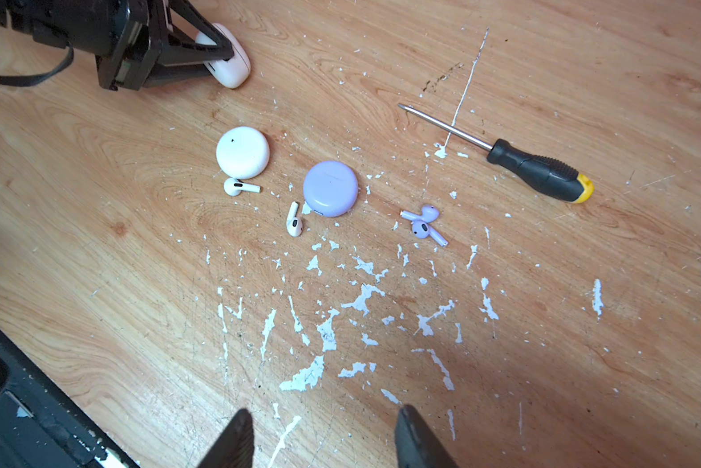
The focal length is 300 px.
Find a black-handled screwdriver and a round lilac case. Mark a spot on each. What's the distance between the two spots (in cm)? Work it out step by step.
Black-handled screwdriver: at (554, 178), depth ≈ 25.8 cm
Round lilac case: at (332, 180), depth ≈ 26.5 cm
Gap in the image plane ≈ 19.2 cm
Depth gap = 26.5 - 25.8 = 0.7 cm
Straight-line distance = √(gap in the image plane² + depth gap²) = √(19.2² + 0.7²) = 19.2 cm
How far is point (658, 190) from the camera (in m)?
0.276
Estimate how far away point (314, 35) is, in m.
0.348
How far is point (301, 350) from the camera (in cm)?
23.9
